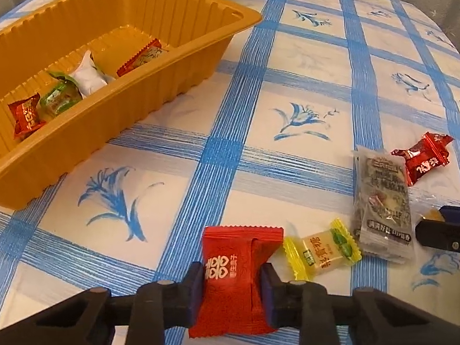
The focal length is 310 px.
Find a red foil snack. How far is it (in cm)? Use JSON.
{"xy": [423, 158], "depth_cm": 22.1}
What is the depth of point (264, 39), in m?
0.32
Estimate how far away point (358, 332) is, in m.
0.08
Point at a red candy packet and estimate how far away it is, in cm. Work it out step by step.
Pixel: (237, 263)
Edges: (231, 334), (241, 225)
Size in the image = √((241 - 231)² + (334 - 225)²) = 109 px
Physical size ≈ 5.7 cm
Distance = focal length · physical size / size in the image = 310 · 5.7 / 109 = 16.2 cm
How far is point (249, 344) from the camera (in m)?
0.15
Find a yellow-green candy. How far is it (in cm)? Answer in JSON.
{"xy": [322, 255], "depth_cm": 17.4}
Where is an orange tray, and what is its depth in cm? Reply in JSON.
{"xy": [142, 106], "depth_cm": 22.4}
